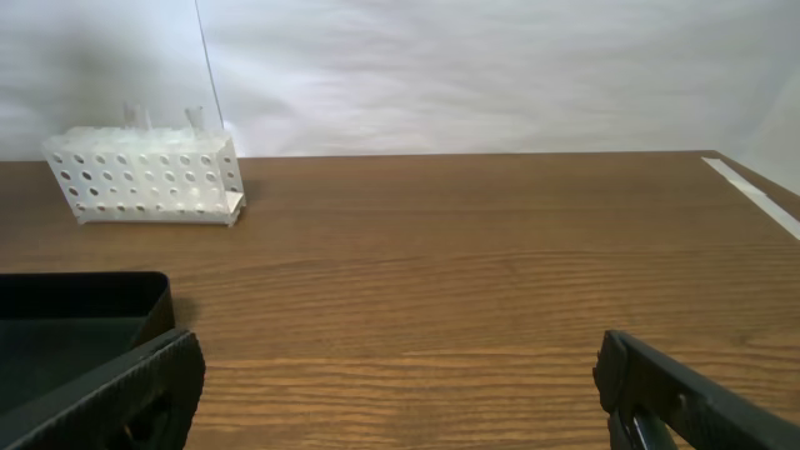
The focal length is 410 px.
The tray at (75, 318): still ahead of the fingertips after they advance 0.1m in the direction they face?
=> Yes.
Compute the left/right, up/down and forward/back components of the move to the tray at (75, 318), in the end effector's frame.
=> 0.272m left, then 0.152m down, then 0.184m forward.
